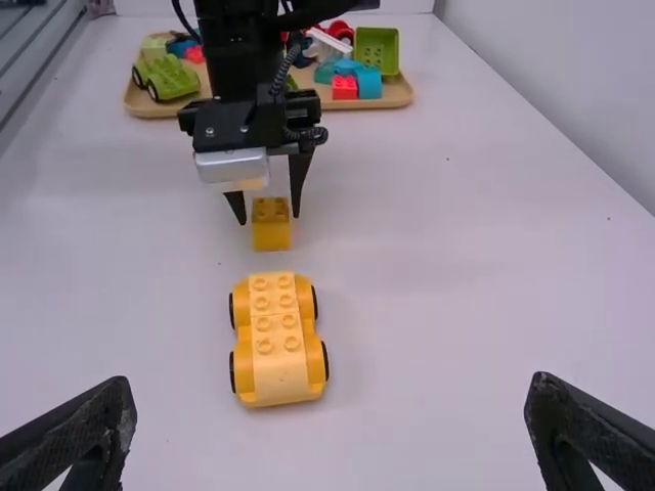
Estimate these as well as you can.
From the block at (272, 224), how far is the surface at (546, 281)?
About 238 millimetres.
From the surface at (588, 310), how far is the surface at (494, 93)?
About 389 millimetres.
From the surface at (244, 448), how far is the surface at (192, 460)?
About 29 millimetres.
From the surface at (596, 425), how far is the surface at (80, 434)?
About 94 millimetres.
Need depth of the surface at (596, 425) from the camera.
About 70 millimetres.
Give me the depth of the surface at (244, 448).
About 237 millimetres.
